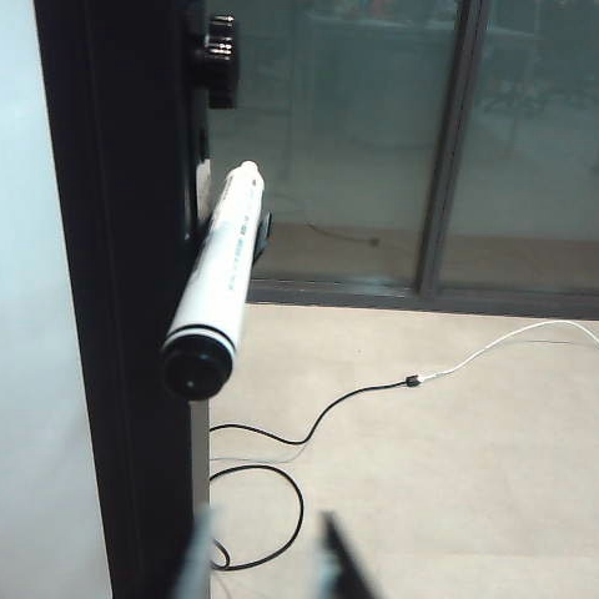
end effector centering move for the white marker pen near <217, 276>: left: 1.8cm and up: 1.3cm
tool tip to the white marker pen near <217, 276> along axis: 5.9cm
